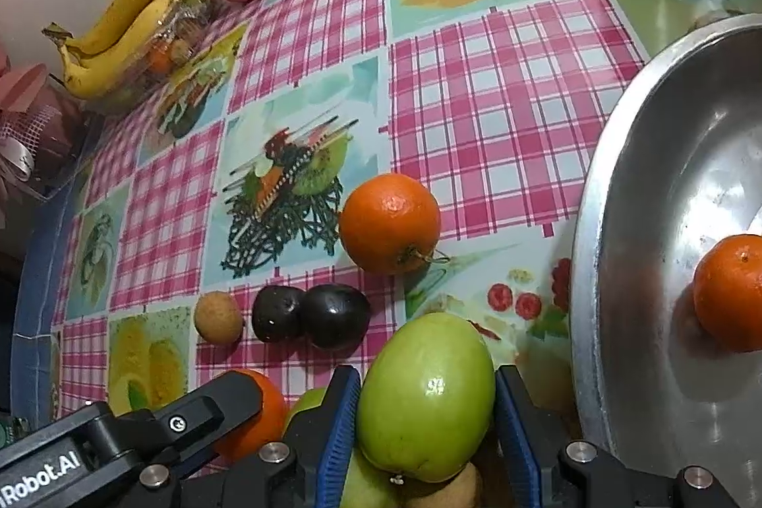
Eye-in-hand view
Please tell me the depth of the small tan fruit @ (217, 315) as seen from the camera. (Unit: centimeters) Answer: 16.9 centimeters
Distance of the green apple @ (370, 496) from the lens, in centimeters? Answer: 11.1 centimeters
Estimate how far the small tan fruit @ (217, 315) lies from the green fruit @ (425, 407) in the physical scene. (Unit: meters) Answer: 0.117 meters
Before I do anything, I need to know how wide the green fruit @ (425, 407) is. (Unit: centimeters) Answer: 3.7 centimeters
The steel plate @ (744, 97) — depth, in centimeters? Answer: 11.3 centimeters
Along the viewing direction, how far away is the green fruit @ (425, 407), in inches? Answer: 4.0 inches
